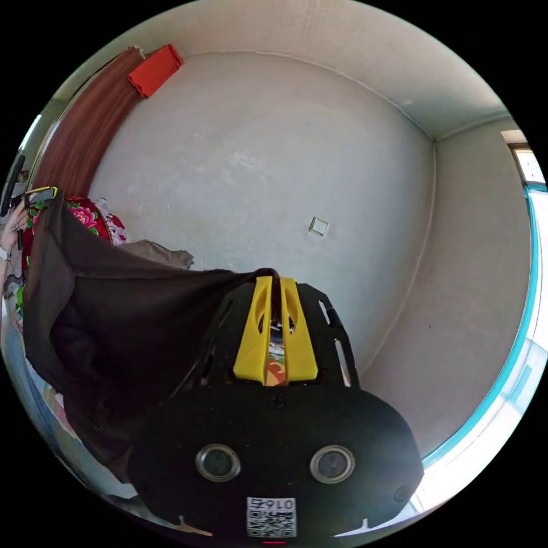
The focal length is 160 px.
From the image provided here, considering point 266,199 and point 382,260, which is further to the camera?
point 382,260

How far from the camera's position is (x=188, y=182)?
92.9 cm

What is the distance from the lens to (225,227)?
1.03m

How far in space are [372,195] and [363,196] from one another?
0.335ft

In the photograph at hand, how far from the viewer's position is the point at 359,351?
1.43m

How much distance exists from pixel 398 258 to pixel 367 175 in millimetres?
796

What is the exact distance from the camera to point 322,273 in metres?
1.19

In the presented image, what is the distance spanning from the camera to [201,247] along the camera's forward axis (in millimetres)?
1039

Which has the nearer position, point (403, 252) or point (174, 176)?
point (174, 176)

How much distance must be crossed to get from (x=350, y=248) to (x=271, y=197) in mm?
706

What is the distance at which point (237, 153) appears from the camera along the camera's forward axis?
0.93 meters

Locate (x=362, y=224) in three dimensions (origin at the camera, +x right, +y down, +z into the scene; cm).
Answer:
(69.1, -43.8, 114.6)

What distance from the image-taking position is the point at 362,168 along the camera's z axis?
3.392 ft

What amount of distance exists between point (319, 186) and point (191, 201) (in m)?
0.92

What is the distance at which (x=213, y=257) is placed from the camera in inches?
41.87

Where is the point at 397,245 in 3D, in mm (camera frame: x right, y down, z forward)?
(1111, -309, 1228)

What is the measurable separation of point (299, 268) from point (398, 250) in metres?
1.00

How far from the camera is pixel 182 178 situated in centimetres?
91.4

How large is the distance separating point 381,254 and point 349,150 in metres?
0.92

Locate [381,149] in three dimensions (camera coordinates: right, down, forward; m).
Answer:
(0.965, -1.187, 1.003)
